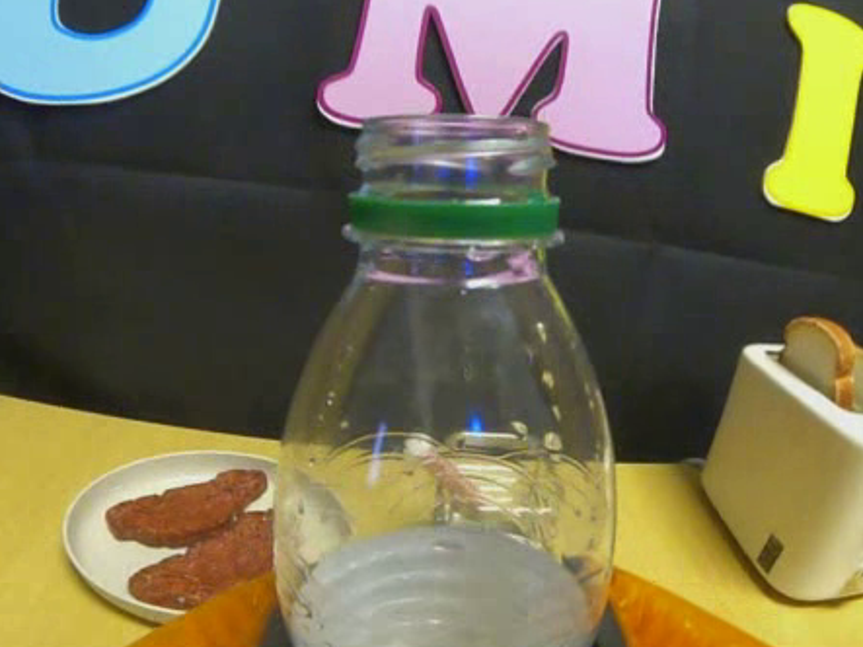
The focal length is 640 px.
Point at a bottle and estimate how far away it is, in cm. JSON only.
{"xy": [447, 458], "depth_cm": 8.7}
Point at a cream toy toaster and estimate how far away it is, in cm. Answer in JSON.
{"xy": [828, 474], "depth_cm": 35.4}
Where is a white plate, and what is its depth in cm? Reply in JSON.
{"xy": [110, 556], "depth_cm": 35.8}
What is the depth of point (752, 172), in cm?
64.7
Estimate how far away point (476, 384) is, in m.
0.087
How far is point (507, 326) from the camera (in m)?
0.090
